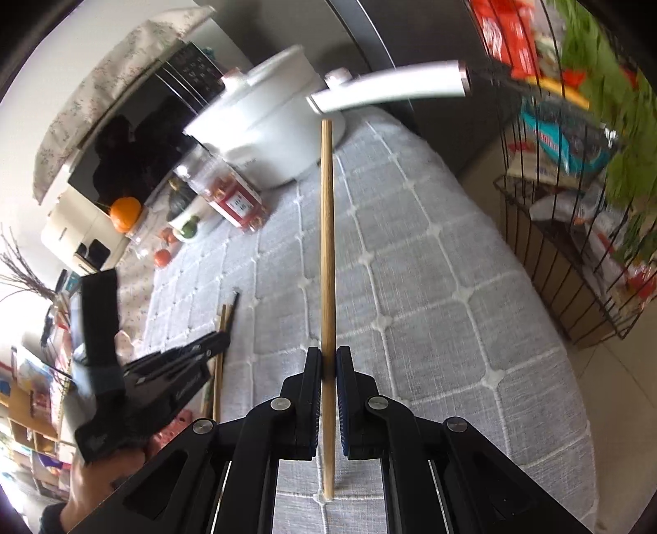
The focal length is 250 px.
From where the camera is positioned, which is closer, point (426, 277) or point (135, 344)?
point (426, 277)

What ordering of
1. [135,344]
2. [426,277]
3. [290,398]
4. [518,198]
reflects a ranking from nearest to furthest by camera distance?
[290,398]
[426,277]
[518,198]
[135,344]

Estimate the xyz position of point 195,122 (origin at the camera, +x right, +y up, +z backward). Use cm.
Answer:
(-18.3, 20.6, -27.8)

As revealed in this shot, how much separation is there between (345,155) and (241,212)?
17.3 cm

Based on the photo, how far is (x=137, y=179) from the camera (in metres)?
0.465

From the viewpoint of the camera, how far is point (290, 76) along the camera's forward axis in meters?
0.265

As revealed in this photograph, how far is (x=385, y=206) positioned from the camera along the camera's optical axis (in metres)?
0.265

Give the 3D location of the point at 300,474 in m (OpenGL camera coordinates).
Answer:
(-0.024, -0.170, -0.157)

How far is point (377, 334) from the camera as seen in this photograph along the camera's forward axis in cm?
19.8

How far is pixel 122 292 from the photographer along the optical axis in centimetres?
58.2

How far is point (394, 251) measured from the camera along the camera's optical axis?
0.231 metres

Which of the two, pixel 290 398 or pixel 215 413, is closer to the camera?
pixel 290 398

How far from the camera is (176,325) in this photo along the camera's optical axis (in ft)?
1.173

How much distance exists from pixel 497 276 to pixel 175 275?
519 mm

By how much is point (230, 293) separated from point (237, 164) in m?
0.189

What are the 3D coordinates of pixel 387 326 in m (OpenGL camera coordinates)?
(0.048, -0.048, -0.197)

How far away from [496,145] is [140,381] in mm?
902

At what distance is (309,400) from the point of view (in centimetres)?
8.0

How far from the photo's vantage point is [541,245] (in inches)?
10.07

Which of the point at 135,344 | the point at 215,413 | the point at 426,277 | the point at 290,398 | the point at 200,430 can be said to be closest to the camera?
the point at 200,430

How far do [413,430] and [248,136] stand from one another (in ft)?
1.167

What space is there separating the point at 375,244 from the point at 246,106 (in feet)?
0.785

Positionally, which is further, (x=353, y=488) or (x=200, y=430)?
(x=353, y=488)
